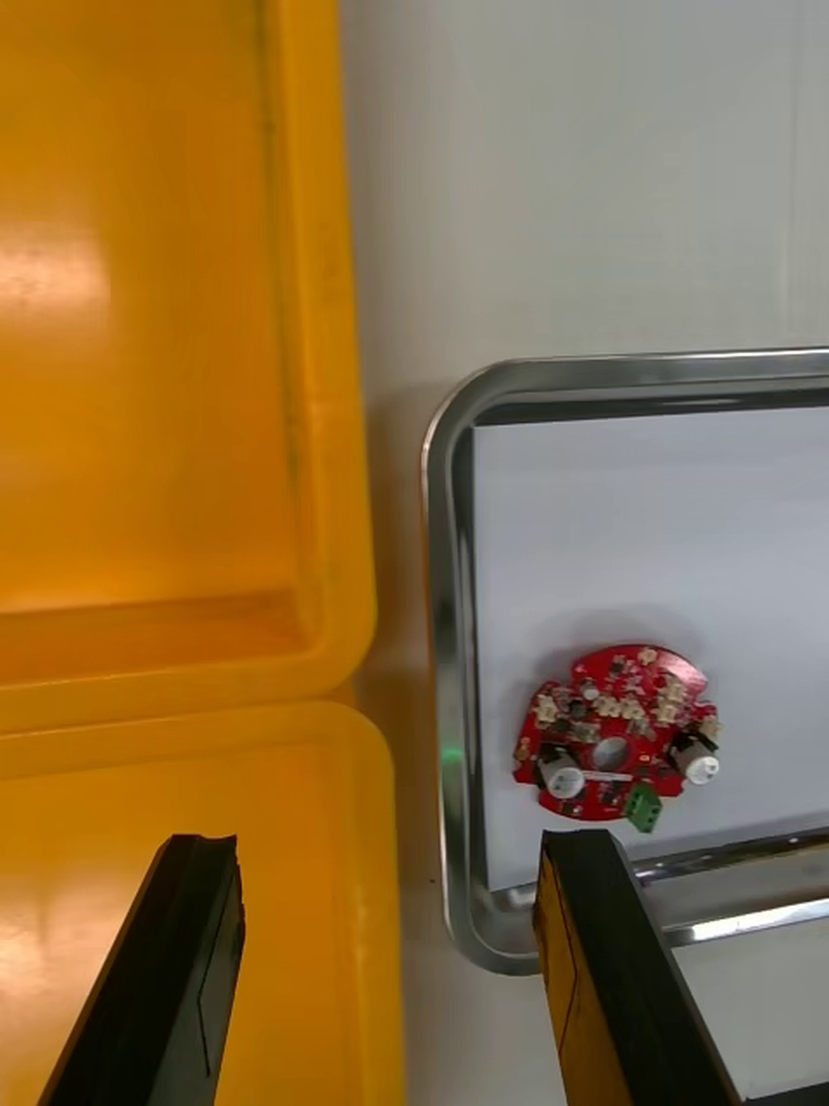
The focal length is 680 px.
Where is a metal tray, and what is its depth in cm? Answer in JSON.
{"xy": [790, 873], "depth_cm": 32.1}
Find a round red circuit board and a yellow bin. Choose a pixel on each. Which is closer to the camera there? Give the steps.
Round red circuit board: pixel (613, 728), depth ≈ 29.8 cm
Yellow bin: pixel (182, 467), depth ≈ 26.0 cm
Depths: 26.0 < 29.8
Closer: yellow bin
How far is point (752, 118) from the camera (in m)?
0.276
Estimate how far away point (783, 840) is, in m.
0.334
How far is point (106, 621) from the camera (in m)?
0.255
